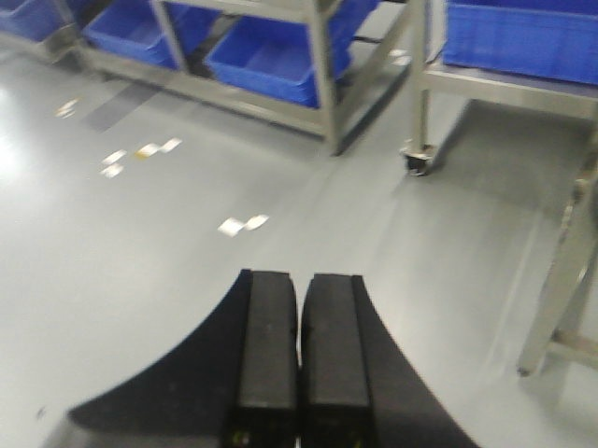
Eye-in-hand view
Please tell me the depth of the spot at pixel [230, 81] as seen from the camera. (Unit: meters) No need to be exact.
1.68 m
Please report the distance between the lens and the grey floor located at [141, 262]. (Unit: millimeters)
1408 mm
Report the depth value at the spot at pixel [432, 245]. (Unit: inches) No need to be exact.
50 in
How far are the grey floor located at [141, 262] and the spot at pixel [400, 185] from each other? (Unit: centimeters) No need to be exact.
83 cm
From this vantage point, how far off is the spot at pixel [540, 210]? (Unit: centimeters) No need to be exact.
129 cm
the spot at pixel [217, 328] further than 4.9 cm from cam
yep
